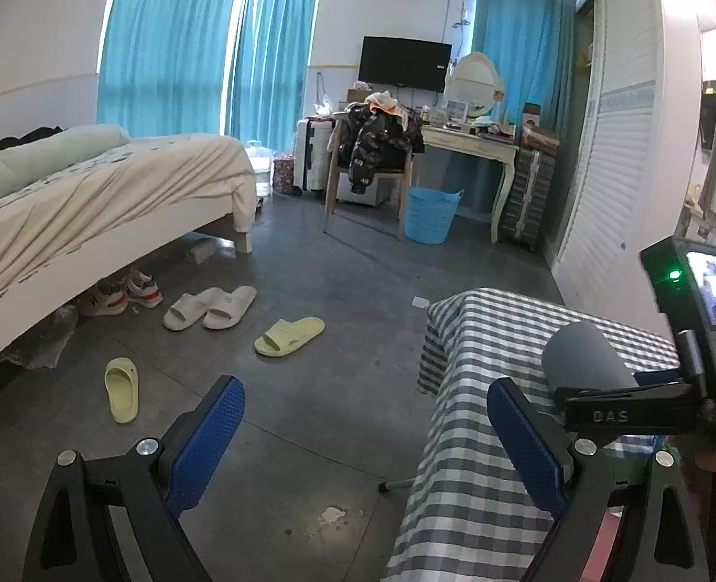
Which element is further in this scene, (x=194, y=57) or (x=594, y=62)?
(x=194, y=57)

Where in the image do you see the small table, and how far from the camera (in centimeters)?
(481, 456), 19.9 centimeters

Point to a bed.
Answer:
[88, 193]

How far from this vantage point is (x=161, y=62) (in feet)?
6.161

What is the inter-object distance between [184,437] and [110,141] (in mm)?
1870

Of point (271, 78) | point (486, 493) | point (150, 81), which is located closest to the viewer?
point (486, 493)

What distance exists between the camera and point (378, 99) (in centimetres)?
140.9

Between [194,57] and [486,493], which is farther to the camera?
[194,57]

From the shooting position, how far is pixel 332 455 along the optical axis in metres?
0.702

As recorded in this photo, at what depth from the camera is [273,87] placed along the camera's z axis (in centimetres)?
271.0

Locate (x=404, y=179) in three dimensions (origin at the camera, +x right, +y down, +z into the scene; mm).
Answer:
(264, -632, 1746)

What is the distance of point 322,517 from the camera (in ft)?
1.837

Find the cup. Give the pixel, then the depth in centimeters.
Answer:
(584, 354), 21.5 centimeters

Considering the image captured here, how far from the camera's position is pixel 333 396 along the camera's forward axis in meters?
0.870

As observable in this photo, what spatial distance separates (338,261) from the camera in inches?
63.55

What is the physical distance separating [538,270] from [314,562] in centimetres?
196.6

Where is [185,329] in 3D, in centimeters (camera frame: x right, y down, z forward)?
(-61.1, 13.6, 102.2)

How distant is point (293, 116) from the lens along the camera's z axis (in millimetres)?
2800

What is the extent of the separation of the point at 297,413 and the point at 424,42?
8.763ft

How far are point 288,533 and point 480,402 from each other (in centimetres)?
54.9
